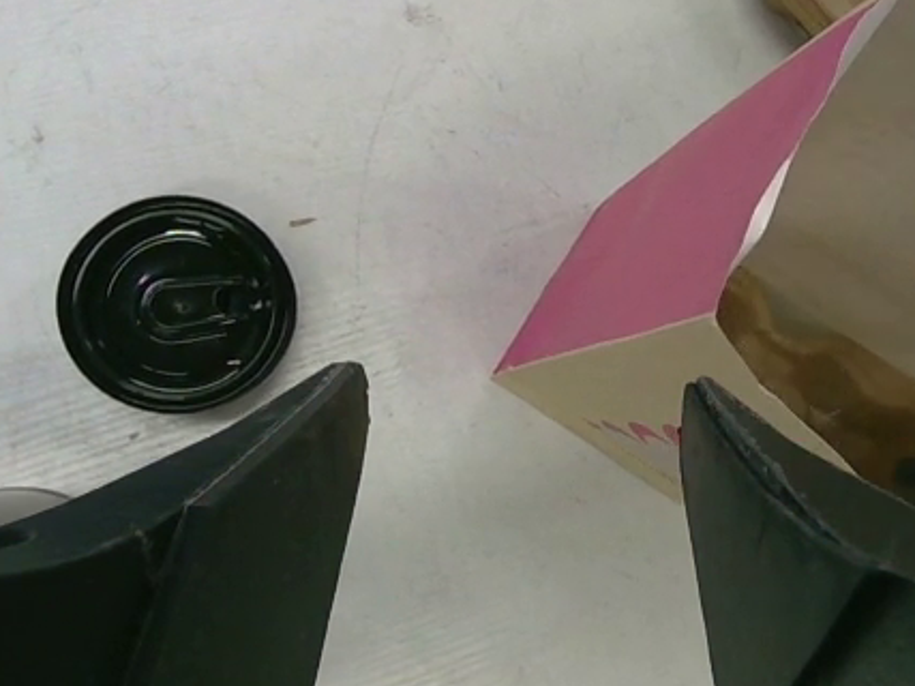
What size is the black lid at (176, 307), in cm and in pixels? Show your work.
Physical size ≈ 8.7 cm
Edges: (176, 198), (176, 410)
Size in pixels = 410 − 198 = 212 px
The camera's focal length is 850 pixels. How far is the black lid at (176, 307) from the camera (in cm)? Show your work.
Distance from the camera = focal length × physical size / size in pixels = 850 × 8.7 / 212 = 34.9 cm
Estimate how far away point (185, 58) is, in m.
0.41
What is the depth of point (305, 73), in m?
0.42
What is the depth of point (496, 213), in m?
0.44
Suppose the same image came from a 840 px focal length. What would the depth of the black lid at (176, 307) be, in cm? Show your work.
Distance from the camera = focal length × physical size / size in pixels = 840 × 8.7 / 212 = 34.5 cm
